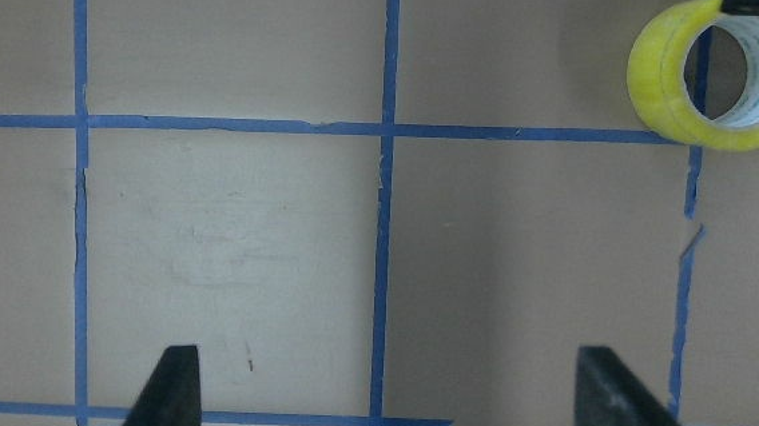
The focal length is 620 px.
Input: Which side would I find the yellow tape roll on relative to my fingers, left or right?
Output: right
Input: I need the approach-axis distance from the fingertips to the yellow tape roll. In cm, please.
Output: roughly 29.1 cm
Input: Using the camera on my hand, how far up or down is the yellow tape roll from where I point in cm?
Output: up: 4.7 cm
